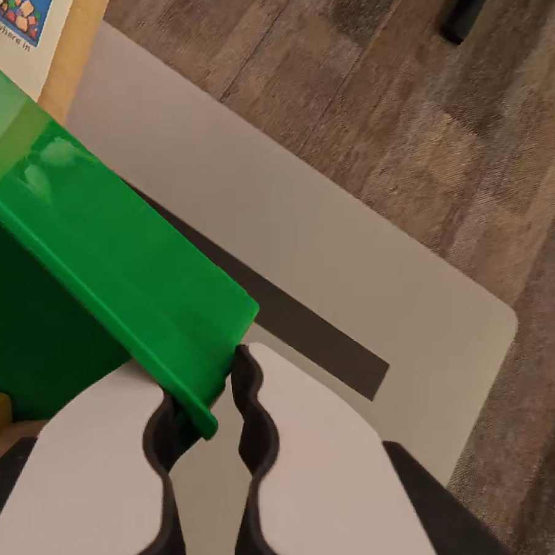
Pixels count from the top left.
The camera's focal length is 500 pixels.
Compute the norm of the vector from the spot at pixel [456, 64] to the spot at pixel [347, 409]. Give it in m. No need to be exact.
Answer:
Looks like 1.85 metres.
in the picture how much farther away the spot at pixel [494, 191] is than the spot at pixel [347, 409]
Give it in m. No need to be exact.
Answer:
by 1.56 metres
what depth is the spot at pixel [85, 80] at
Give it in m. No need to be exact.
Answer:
Maybe 0.55 metres.
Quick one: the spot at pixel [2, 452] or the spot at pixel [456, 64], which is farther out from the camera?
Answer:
The spot at pixel [456, 64] lies farther out.
